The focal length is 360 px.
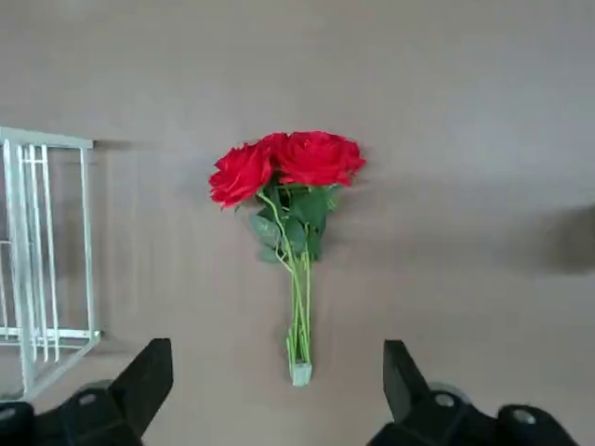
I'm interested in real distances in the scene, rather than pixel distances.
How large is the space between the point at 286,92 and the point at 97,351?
50.6 cm

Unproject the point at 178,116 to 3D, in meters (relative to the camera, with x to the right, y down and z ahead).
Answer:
(-0.178, -0.164, 0.528)

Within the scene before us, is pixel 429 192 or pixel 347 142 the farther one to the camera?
pixel 429 192

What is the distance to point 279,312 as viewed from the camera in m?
0.57

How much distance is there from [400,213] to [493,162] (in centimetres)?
15.6

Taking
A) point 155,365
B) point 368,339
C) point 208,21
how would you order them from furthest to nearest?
point 368,339 → point 208,21 → point 155,365

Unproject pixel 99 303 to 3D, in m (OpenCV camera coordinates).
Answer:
(-0.317, 0.119, 0.567)

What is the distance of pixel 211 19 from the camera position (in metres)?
0.51

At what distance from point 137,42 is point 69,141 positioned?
174 millimetres

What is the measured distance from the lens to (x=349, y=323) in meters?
0.57

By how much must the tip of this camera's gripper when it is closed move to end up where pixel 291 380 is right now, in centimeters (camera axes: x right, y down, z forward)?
(-0.4, 19.7, 42.7)

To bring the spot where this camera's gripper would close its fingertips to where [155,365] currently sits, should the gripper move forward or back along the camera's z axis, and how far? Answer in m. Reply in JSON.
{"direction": "back", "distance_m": 0.031}

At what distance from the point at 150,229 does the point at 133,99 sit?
192 millimetres

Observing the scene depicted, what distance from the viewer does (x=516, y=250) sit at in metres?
0.55

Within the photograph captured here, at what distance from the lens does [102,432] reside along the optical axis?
3.03 inches

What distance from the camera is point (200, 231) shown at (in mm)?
552

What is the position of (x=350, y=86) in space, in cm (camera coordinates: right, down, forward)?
(7.5, -20.5, 52.1)

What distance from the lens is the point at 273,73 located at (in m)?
0.52

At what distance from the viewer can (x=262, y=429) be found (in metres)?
0.59

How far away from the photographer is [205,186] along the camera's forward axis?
542 mm

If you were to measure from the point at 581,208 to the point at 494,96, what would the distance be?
21.8cm

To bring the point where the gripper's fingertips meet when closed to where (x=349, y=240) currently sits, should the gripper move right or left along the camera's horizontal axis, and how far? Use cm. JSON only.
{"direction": "right", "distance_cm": 8.4}

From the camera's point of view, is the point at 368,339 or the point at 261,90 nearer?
the point at 261,90

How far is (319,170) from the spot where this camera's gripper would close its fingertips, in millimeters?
298

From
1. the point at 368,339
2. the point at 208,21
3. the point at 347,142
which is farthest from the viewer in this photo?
the point at 368,339

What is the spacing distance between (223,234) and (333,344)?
0.24m

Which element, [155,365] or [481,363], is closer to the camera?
[155,365]
